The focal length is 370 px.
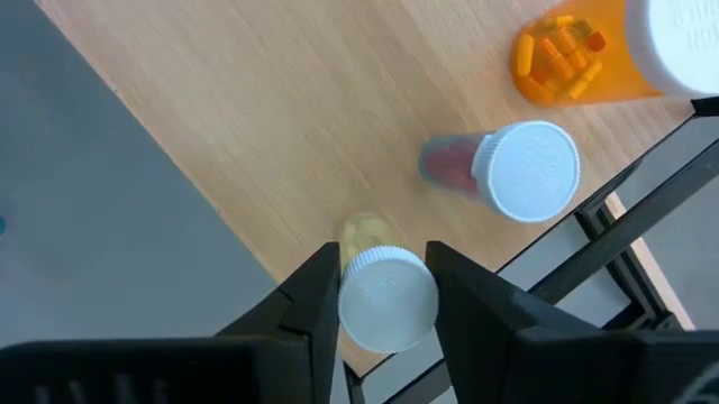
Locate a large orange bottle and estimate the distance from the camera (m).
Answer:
(584,51), 0.113 m

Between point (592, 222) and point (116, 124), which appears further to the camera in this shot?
point (592, 222)

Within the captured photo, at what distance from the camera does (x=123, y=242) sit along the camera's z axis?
0.916ft

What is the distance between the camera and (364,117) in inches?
5.74

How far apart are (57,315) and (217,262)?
127 mm

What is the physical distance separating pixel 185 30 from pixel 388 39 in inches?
2.96

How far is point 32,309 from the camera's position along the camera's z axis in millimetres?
276

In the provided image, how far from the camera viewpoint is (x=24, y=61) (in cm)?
25.4

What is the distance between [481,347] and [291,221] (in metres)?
0.093

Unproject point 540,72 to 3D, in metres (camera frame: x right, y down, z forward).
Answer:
(0.072, -0.050, 0.141)

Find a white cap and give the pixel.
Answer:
(388,296)

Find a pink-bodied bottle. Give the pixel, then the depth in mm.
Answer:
[511,168], 93 mm

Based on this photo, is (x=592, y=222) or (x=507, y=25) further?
(x=592, y=222)

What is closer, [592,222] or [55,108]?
[55,108]

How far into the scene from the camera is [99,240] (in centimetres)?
27.7

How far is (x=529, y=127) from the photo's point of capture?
0.092 meters

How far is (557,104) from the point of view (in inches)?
5.87

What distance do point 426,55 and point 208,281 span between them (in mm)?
240

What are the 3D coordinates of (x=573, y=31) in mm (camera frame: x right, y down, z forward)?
(70, -54, 116)

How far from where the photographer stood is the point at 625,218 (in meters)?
0.132
